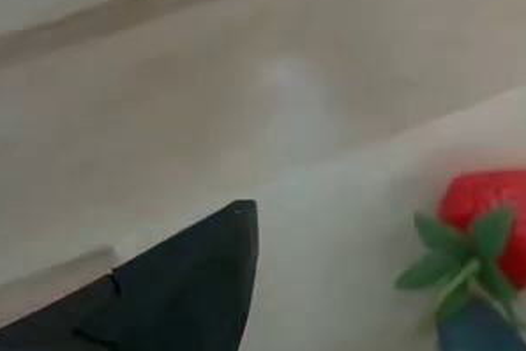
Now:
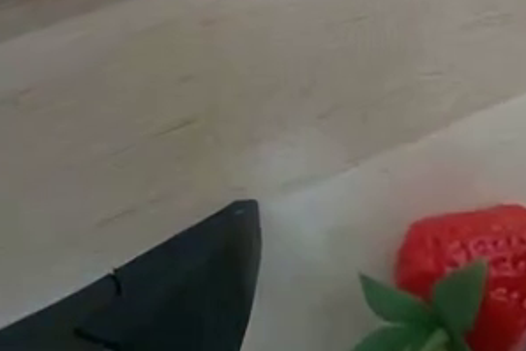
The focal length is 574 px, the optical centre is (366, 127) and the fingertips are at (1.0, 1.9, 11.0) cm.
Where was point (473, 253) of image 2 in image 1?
[504, 199]
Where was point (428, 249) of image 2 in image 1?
[467, 195]
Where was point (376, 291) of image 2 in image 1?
[425, 226]
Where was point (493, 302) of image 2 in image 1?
[519, 238]
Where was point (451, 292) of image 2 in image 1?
[485, 228]
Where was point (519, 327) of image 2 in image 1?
out of view
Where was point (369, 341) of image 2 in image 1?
[419, 265]
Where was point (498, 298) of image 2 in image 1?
[523, 235]
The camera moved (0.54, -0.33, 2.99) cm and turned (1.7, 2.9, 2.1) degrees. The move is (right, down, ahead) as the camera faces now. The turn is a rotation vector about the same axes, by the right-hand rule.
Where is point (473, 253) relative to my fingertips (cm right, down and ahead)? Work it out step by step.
Same point in image 1: (504, 199)
Lens distortion: small
With the camera's turn undone = (504, 199) rotated by (-1.7, -2.9, -2.1) degrees = (477, 211)
Shift in y = 211 - 253 = -42 px
Pixels from centre = 211 - 127 = 84 px
Depth = (focal length * move down - pixels from centre * move ahead) / shift = (574 * (-0.33) - 84 * 2.99) / (-42) = (-189.42 - 251.16) / (-42) = -440.58 / (-42) = 10.5 cm
Right of the camera = (x - centre x) * depth / focal length = (473 - 366) * 10.5 / 574 = 2.0 cm
Down from the camera = (y - centre y) * depth / focal length = (253 - 127) * 10.5 / 574 = 2.3 cm
Offset = (right, down, depth) - fingertips = (2.0, 2.3, 10.5) - (1.0, 1.9, 11.0) = (1.0, 0.4, -0.5) cm
Between the fingers? yes
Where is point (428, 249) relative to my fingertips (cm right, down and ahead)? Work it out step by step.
Same point in image 1: (467, 195)
Lens distortion: small
With the camera's turn undone = (467, 195) rotated by (-1.7, -2.9, -2.1) degrees = (440, 209)
Shift in y = 209 - 249 = -40 px
Pixels from centre = 209 - 127 = 82 px
Depth = (focal length * move down - pixels from centre * move ahead) / shift = (574 * (-0.33) - 82 * 2.99) / (-40) = (-189.42 - 245.18) / (-40) = -434.6 / (-40) = 10.9 cm
Right of the camera = (x - centre x) * depth / focal length = (428 - 366) * 10.9 / 574 = 1.2 cm
Down from the camera = (y - centre y) * depth / focal length = (249 - 127) * 10.9 / 574 = 2.3 cm
Offset = (right, down, depth) - fingertips = (1.2, 2.3, 10.9) - (1.0, 1.9, 11.0) = (0.2, 0.4, -0.1) cm
Between the fingers? yes
